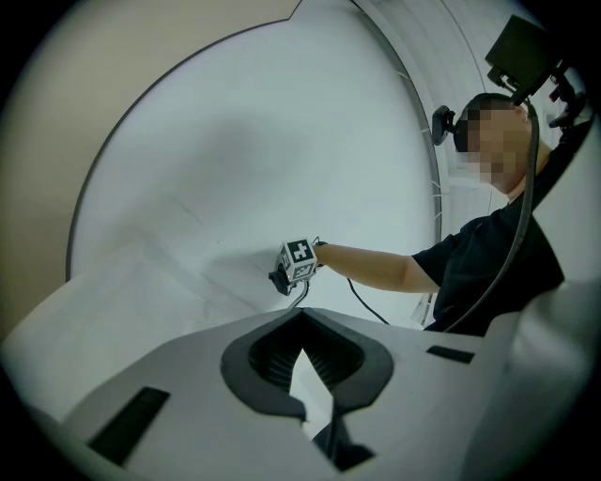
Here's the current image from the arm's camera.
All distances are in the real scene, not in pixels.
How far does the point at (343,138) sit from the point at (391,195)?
531 millimeters
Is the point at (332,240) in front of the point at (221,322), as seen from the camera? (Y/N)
N
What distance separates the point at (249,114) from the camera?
347 millimeters
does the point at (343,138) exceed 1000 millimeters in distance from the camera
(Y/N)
N
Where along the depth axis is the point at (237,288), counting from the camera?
461 millimeters
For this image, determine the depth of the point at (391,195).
833 millimeters
